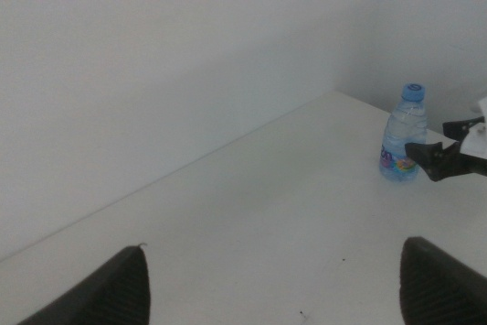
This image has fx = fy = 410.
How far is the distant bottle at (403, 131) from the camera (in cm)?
61.0
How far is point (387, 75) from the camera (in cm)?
102.2
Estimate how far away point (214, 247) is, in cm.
62.6
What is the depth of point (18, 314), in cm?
55.0
